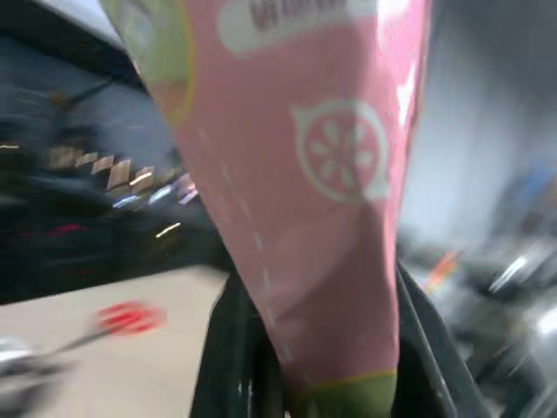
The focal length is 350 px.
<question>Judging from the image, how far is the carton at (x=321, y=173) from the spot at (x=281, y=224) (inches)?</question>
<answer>0.4</answer>
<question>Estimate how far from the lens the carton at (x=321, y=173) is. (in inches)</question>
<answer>2.1</answer>
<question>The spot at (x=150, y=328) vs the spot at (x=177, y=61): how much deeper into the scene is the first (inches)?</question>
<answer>18.7</answer>
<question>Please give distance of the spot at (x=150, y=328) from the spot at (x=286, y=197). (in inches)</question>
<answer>21.4</answer>
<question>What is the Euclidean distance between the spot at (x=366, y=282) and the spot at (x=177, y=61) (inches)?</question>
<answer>1.9</answer>
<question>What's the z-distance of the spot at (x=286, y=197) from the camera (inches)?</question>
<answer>2.2</answer>
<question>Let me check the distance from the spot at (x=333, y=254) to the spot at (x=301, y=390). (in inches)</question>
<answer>1.1</answer>
